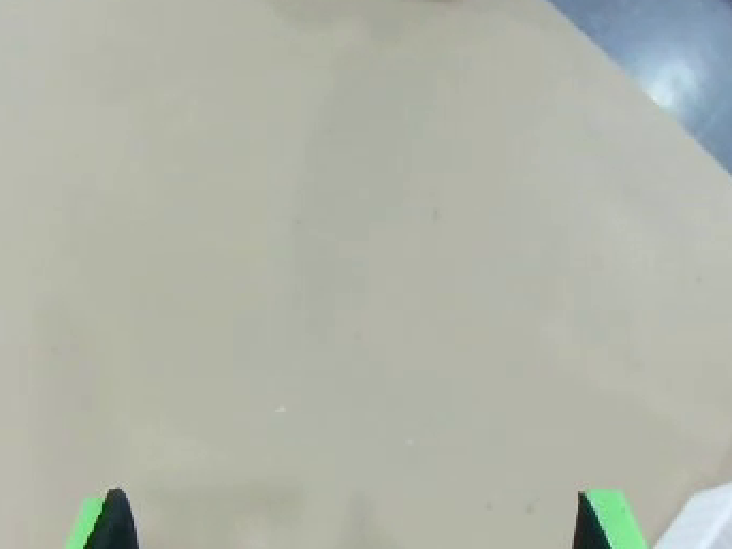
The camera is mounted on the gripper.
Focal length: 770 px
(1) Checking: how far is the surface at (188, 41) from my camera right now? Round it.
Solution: 50cm
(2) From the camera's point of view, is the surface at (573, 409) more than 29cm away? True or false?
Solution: True
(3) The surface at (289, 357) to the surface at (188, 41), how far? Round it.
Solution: 23cm
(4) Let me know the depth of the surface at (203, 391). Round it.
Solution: 43cm
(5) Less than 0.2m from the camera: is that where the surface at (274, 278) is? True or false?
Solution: False
